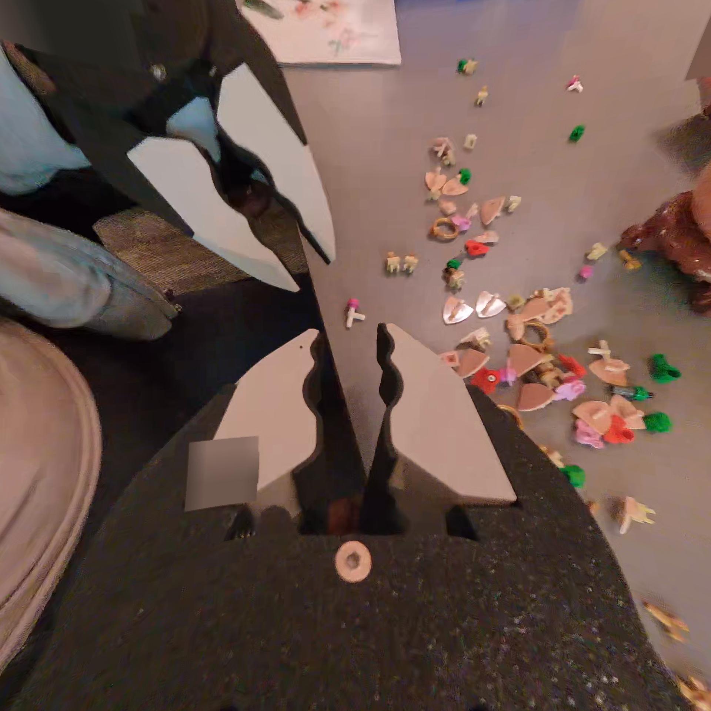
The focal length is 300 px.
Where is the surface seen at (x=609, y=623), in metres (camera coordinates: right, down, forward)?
(0.039, 0.041, 0.046)

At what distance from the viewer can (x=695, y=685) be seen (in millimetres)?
113

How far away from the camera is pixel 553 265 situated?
19.8cm

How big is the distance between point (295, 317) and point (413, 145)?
176mm

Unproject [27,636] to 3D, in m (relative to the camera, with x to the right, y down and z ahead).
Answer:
(-0.149, 0.128, 0.135)

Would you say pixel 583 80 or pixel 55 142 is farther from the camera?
pixel 583 80

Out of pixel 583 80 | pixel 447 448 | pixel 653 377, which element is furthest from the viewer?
pixel 583 80

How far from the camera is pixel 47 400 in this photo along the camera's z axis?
0.160 metres

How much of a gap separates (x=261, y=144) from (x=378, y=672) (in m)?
0.181

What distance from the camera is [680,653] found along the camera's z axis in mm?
119

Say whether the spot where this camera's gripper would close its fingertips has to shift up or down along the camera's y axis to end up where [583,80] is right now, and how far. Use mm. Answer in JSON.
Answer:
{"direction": "up", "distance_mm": 254}

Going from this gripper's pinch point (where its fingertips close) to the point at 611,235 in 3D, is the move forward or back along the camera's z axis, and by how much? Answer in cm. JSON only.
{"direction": "forward", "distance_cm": 6.5}

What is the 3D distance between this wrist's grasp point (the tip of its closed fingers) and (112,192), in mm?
265

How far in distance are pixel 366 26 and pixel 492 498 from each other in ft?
1.543

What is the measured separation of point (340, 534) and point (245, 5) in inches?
21.15

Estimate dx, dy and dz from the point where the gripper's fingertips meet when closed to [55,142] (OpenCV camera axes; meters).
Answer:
(-0.180, -0.118, 0.037)

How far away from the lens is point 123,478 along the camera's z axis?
0.599 feet

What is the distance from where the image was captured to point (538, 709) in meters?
0.036

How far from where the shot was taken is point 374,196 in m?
0.225

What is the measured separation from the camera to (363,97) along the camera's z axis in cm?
27.6

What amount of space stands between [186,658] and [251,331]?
0.698 ft

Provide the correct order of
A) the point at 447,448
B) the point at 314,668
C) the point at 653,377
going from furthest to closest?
1. the point at 653,377
2. the point at 447,448
3. the point at 314,668

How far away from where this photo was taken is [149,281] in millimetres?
215

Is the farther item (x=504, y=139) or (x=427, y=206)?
(x=504, y=139)

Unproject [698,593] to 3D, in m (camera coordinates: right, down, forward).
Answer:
(0.146, 0.101, 0.127)

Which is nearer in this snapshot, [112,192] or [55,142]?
[55,142]

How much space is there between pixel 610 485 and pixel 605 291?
0.390ft
